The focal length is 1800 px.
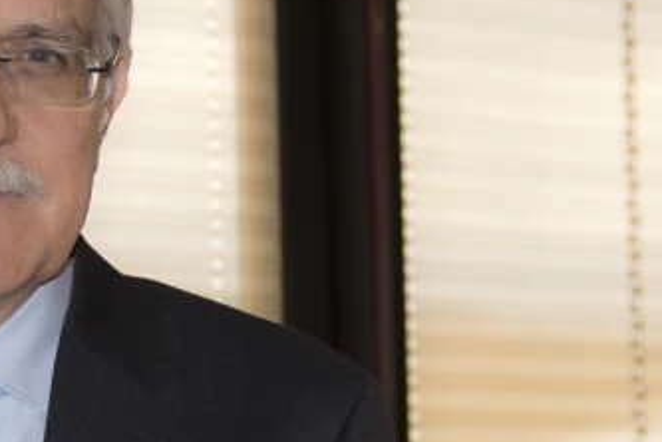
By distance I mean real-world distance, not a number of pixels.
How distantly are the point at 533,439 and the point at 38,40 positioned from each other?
1699mm

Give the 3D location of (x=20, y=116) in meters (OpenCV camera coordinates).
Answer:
(-0.27, -0.09, 1.56)

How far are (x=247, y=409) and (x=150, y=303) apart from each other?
6.1 inches

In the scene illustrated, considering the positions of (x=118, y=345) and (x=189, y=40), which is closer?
(x=118, y=345)

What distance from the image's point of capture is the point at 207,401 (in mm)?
1614

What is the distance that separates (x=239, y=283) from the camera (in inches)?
113

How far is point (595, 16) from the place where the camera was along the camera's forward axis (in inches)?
126

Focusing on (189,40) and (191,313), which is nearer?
(191,313)

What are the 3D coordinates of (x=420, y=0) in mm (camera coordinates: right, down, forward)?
(148, -363, 3004)

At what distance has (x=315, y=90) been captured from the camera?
290 cm

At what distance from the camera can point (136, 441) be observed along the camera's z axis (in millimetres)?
1561

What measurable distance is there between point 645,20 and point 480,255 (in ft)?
1.84

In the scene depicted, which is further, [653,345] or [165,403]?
[653,345]

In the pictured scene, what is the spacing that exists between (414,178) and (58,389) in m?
1.48

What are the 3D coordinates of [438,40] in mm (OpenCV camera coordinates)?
(178, -299, 3018)

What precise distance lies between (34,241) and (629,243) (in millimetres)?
1823

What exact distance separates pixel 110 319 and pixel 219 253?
118 centimetres

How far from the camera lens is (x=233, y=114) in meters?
2.88

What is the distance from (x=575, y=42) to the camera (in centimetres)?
317

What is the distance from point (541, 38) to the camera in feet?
10.3

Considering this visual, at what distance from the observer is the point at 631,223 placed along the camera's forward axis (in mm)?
3207
